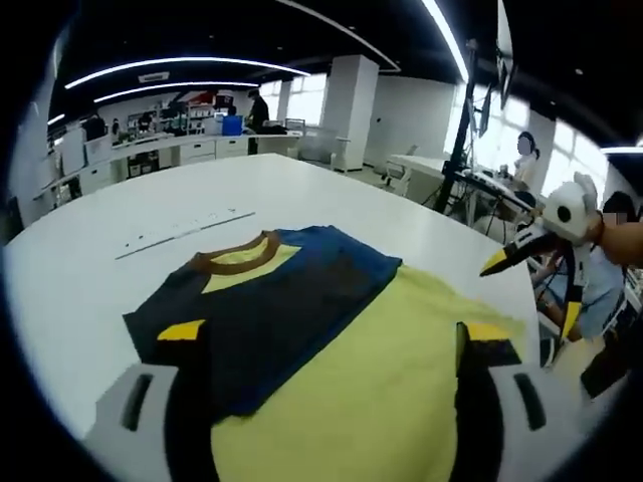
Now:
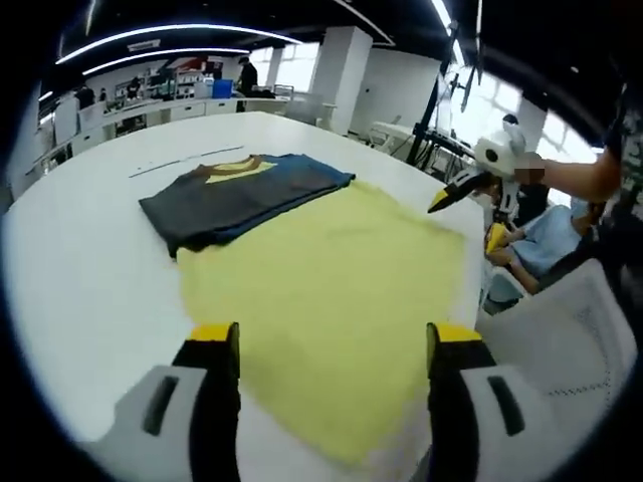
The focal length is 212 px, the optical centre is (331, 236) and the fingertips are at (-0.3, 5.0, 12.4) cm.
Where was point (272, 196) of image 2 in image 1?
[299, 324]
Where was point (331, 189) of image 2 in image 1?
[375, 292]
